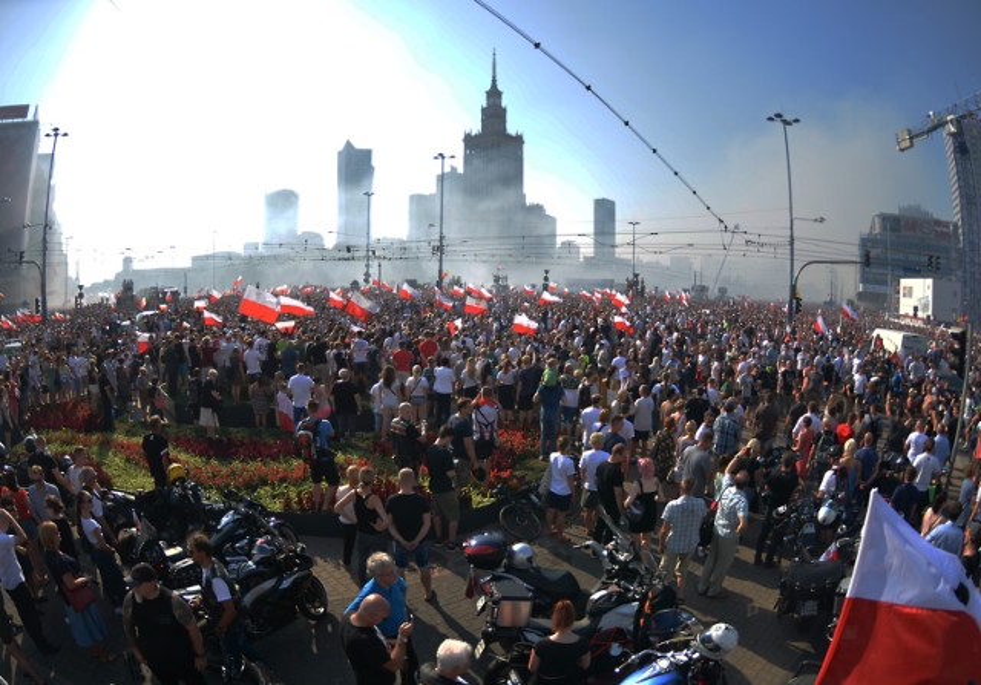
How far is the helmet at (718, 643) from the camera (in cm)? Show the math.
Edges: (692, 643), (738, 643)
Physical size ≈ 34.2 cm
Size in pixels = 738 − 692 = 46 px
Focal length ≈ 750 px
Depth = focal length × physical size / size in pixels = 750 × 34.2 / 46 = 557.6 cm
